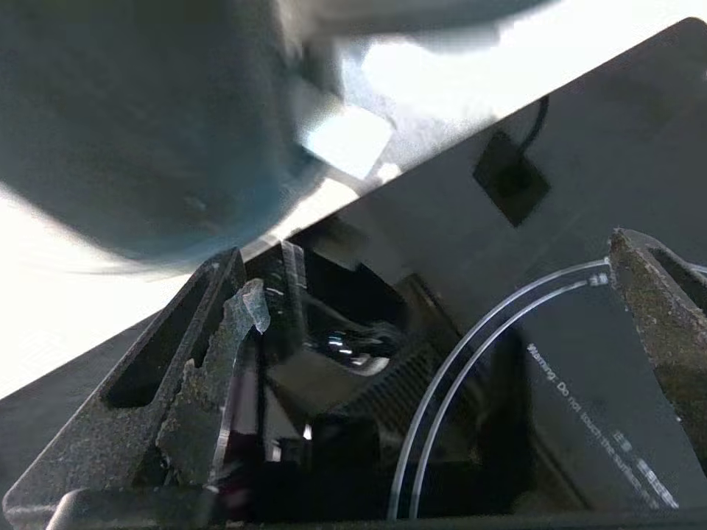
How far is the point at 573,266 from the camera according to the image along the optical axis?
15.9cm

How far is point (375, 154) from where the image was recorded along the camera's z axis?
172mm

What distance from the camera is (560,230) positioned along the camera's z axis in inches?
6.37

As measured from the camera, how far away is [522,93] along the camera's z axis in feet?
0.60

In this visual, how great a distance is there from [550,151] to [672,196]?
4.9cm

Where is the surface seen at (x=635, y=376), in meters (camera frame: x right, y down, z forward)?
(0.098, 0.039, 0.154)

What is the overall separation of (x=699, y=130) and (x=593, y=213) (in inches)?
2.59

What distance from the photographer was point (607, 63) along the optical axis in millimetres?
189

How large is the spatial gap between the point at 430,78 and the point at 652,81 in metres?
0.09

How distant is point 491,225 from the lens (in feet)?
0.55

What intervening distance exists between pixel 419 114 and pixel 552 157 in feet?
0.17

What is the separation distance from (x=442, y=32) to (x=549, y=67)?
0.153 ft

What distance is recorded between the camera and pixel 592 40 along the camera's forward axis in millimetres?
192

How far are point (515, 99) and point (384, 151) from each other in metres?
0.06

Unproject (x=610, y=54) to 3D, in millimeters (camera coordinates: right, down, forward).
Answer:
(109, -89, 190)

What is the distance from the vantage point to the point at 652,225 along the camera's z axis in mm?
163

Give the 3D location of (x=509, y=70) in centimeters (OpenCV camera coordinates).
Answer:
(6.3, -7.9, 18.7)

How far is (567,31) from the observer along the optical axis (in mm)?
195
